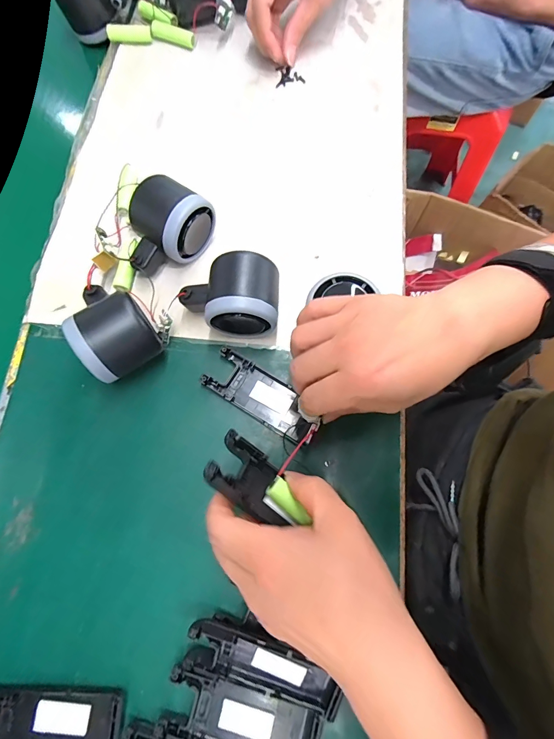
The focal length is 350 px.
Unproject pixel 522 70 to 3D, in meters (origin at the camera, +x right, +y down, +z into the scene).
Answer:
(0.446, -0.542, 0.637)

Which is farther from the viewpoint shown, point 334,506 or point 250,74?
point 250,74

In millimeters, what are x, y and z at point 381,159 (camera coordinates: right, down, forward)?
(112, -226, 377)

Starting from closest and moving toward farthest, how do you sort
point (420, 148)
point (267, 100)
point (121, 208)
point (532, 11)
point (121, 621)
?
point (121, 621), point (121, 208), point (267, 100), point (532, 11), point (420, 148)

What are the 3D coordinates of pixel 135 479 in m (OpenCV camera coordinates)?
(-0.117, 0.090, 0.289)

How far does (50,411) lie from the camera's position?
0.30 m

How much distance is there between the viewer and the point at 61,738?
23.2 centimetres

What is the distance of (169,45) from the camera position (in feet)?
1.34

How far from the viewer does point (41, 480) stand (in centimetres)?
28.3

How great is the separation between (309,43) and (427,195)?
43.8 centimetres

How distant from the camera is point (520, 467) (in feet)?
0.80

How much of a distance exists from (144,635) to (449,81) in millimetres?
933

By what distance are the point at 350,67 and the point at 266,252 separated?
231 mm

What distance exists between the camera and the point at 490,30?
0.59 m

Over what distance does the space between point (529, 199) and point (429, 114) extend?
58.6 centimetres

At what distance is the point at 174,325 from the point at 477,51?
0.72 metres

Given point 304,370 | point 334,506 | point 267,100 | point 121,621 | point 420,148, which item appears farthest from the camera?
point 420,148

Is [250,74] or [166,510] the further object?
[250,74]

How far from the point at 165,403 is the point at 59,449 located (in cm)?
9.3

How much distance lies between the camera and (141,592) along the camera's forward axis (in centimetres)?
26.0

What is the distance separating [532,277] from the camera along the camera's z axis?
21.1 cm

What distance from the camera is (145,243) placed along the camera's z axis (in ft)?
1.01
